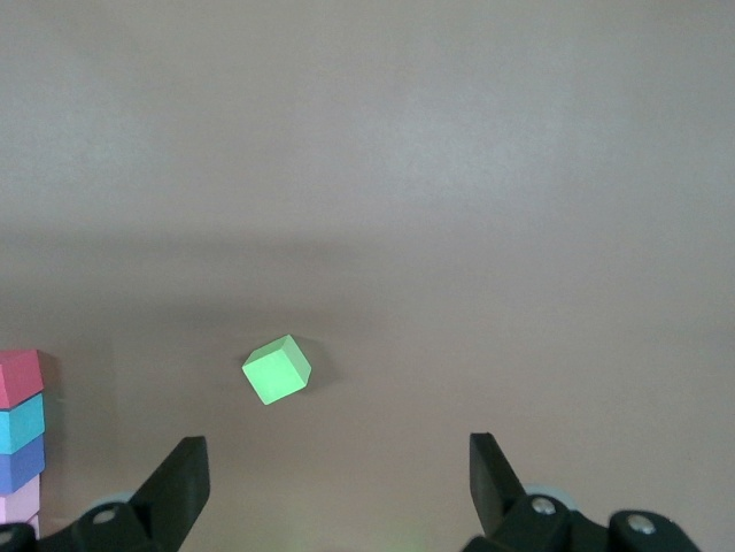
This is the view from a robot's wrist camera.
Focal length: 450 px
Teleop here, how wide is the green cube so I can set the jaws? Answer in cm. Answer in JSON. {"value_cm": 7.4}
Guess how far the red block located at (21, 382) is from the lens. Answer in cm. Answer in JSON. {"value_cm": 59.4}
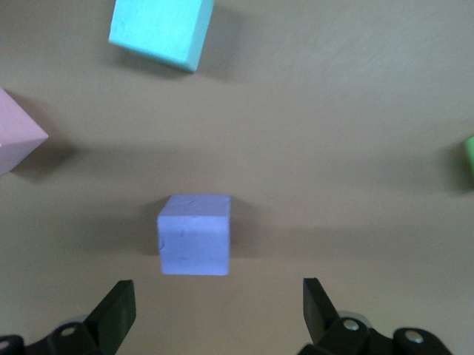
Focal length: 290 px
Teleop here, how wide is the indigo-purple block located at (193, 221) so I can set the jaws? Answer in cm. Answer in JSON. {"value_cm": 5.8}
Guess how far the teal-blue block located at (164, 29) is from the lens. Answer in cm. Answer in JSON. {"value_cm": 19.7}
